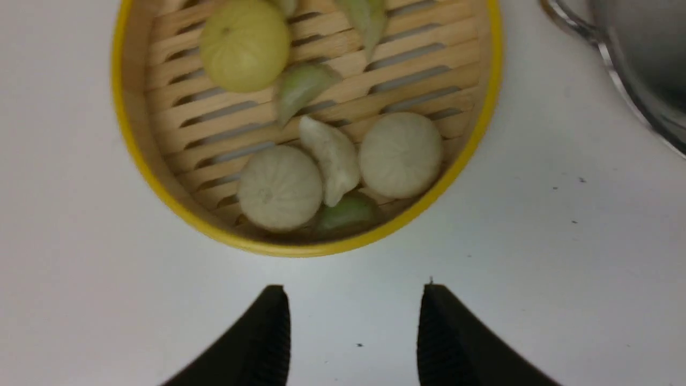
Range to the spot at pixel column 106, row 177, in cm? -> 34.9
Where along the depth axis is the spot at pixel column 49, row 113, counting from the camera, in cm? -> 35.0
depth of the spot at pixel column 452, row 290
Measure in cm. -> 34.3
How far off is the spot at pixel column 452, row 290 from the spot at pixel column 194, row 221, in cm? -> 18.2
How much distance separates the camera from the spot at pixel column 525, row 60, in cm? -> 33.0
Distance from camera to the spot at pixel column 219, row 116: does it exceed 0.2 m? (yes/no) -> Yes.
